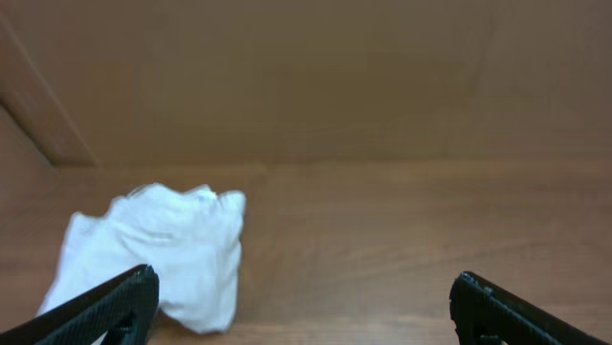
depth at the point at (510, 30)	55cm
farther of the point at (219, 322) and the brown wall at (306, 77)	the brown wall at (306, 77)
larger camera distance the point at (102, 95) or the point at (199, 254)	the point at (102, 95)
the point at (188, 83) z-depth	58cm
